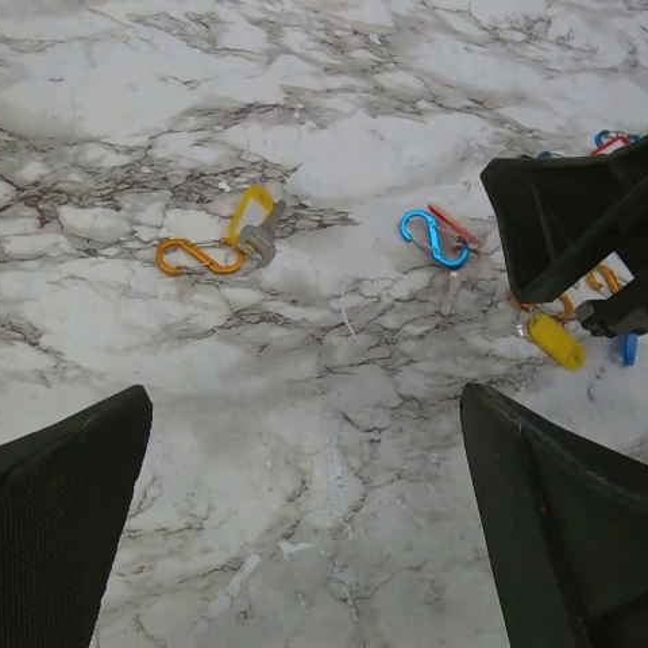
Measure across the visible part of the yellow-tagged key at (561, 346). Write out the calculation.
True span ≈ 4.9 cm
Opposite edges: (531, 318), (582, 365)
Span in the image = √((582 - 531)² + (365 - 318)²) = 69 px
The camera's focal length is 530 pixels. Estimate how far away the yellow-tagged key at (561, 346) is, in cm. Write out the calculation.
Distance = focal length · true span / span in the image = 530 · 4.9 / 69 = 37.6 cm
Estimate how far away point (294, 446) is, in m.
0.295
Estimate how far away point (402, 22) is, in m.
0.456
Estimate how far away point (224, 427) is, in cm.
28.8
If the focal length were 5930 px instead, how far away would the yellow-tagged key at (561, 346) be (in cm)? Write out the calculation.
Distance = focal length · true span / span in the image = 5930 · 4.9 / 69 = 421.1 cm
